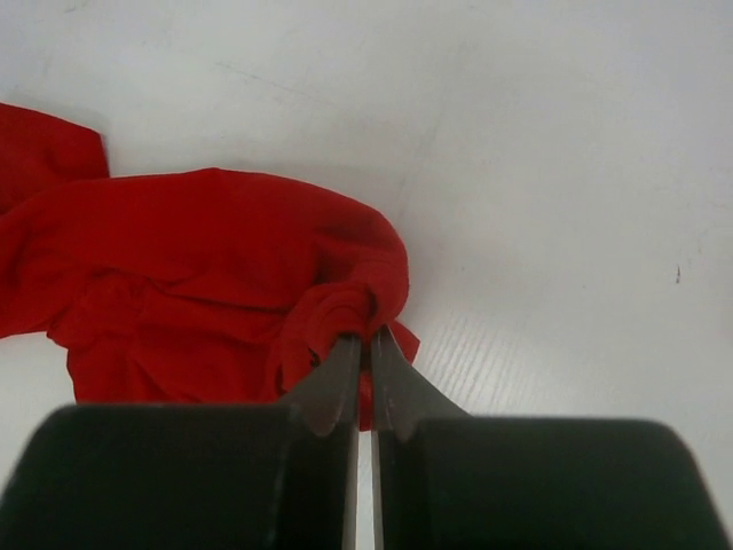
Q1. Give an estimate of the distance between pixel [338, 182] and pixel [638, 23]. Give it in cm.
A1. ~26.8 centimeters

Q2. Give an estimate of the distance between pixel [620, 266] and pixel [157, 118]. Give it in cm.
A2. ~38.9 centimeters

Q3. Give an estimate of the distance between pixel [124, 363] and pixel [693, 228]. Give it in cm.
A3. ~44.8 centimeters

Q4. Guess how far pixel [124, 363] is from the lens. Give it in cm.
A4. ~34.4 centimeters

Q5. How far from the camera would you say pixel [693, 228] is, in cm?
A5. ~33.5 centimeters

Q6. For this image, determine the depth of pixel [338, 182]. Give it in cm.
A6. ~35.5 centimeters

